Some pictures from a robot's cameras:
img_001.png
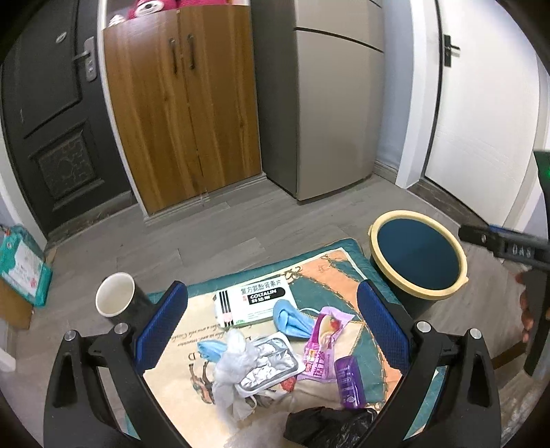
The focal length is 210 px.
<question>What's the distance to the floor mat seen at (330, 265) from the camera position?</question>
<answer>40.1 cm.</answer>
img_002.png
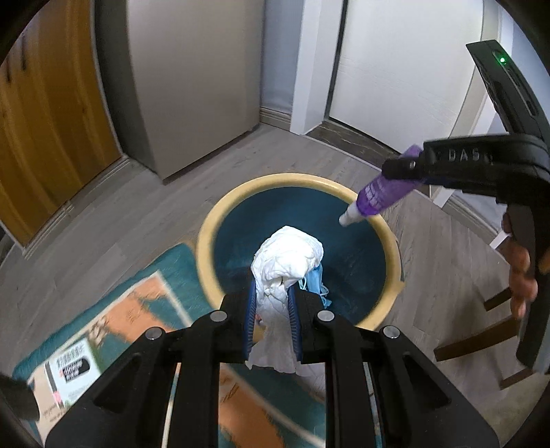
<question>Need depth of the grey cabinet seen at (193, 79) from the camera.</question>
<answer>52.1 cm.</answer>
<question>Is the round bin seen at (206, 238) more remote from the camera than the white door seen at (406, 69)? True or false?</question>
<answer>False.</answer>
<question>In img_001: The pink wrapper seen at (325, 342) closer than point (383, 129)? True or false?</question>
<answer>True.</answer>
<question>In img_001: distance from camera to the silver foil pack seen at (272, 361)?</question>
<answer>23.4 cm.</answer>
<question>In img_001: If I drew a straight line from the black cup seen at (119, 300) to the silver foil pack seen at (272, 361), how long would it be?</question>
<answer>24.2 cm.</answer>
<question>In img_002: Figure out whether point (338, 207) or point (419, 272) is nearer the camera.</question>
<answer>Point (338, 207).</answer>
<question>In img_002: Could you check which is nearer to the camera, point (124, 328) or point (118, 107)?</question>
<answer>Point (124, 328).</answer>
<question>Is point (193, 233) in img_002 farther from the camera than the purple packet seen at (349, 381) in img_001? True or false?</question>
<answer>True.</answer>
